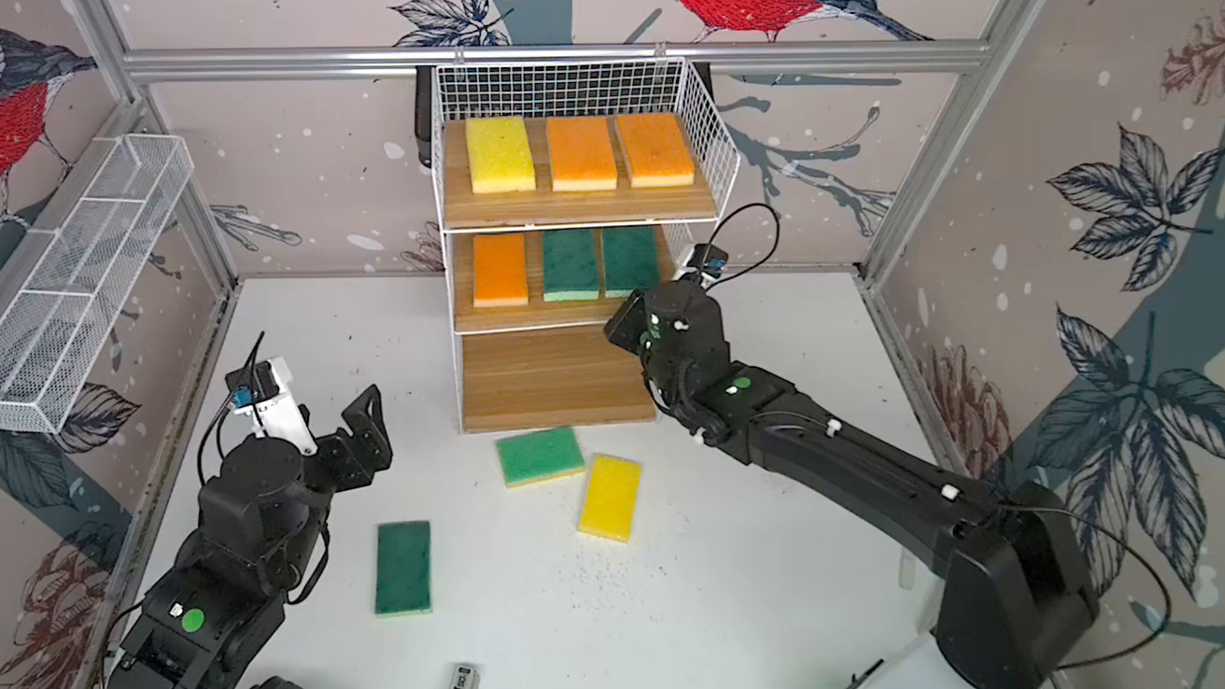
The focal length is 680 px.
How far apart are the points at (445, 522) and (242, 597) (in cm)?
45.7
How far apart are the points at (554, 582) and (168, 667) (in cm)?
51.9
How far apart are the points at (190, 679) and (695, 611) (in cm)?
61.9
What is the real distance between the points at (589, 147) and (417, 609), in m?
0.589
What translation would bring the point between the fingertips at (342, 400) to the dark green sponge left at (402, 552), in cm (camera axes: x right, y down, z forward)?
3.0, 21.7, 19.4
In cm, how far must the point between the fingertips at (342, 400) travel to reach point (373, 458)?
9.5
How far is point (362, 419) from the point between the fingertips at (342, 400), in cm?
9.7
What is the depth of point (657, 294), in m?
0.647
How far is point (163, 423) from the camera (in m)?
1.094
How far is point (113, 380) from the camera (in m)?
0.960
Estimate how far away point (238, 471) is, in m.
0.486
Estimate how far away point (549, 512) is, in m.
0.952
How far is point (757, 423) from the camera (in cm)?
58.4
